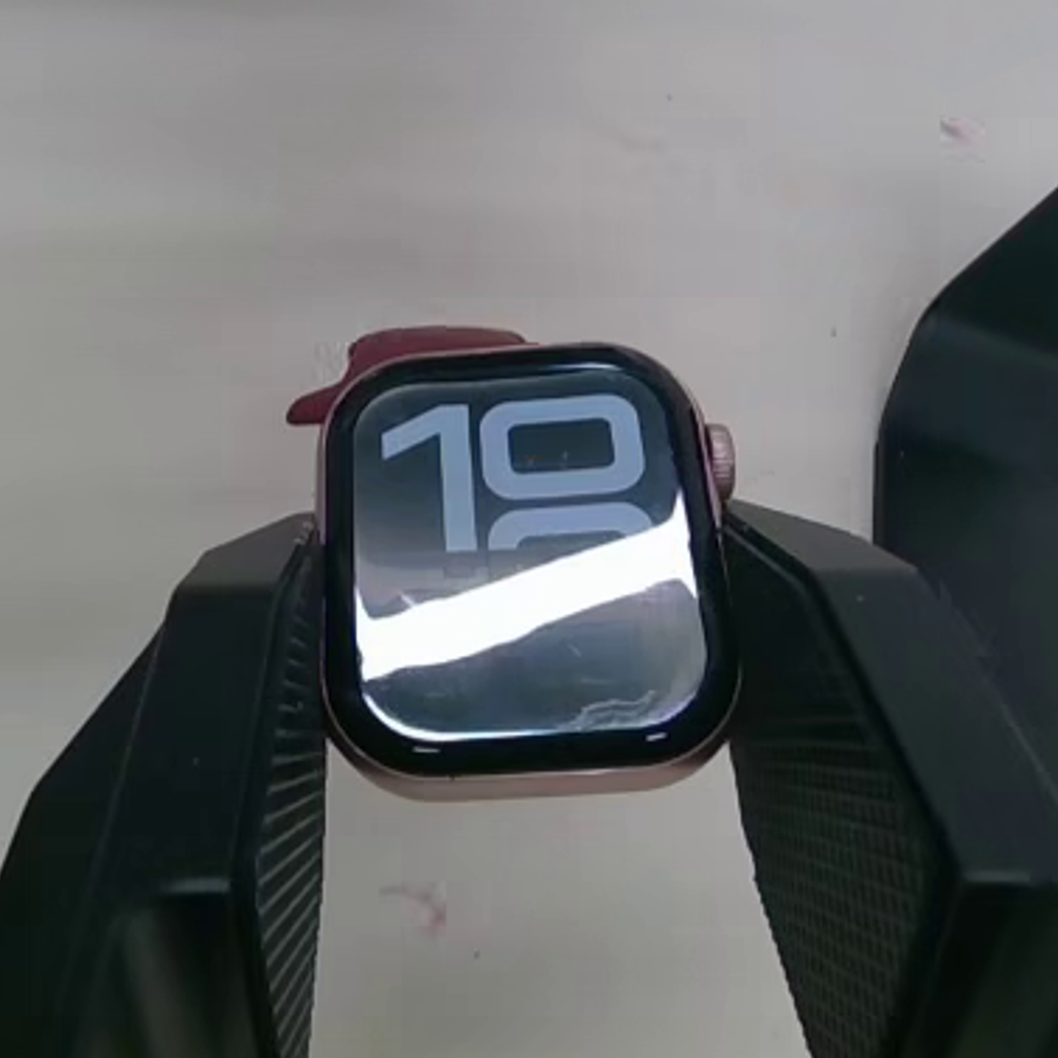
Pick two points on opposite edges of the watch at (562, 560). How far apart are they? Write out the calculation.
True size ≈ 3.3 cm
Opposite edges: (323, 564), (721, 559)
Apparent size = √((721 − 323)² + (564 − 559)²) = 398 px
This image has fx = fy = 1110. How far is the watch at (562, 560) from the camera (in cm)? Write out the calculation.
Distance from the camera = focal length × true size / apparent size = 1110 × 3.3 / 398 = 9.2 cm
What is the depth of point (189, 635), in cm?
7.8
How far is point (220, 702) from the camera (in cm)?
6.9
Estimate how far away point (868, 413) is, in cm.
25.1
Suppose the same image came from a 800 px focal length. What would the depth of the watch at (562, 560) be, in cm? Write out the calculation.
Distance from the camera = focal length × true size / apparent size = 800 × 3.3 / 398 = 6.6 cm
